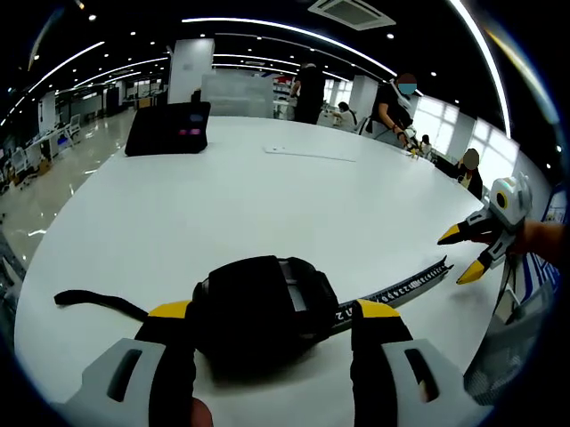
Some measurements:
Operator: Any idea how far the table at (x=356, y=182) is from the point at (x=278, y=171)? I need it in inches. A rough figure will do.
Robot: About 7 in, straight-line.
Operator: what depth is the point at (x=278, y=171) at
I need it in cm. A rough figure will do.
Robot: That's 38 cm.
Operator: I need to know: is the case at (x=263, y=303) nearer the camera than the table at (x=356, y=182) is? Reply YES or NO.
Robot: YES
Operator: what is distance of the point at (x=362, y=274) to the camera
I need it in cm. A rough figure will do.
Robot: The depth is 20 cm.
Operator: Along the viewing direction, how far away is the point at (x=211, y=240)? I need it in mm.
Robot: The camera is 205 mm from the point at (x=211, y=240).
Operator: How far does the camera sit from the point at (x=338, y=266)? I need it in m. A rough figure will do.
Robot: The point at (x=338, y=266) sits about 0.20 m away.
